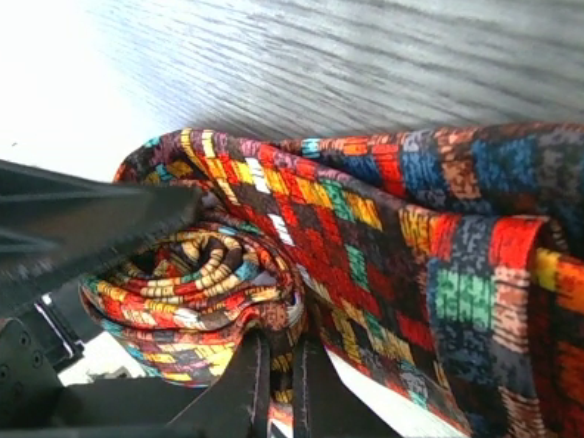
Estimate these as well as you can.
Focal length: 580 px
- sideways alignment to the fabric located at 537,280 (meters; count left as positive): -0.032
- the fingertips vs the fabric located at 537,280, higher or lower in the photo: lower
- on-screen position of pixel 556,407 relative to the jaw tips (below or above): below
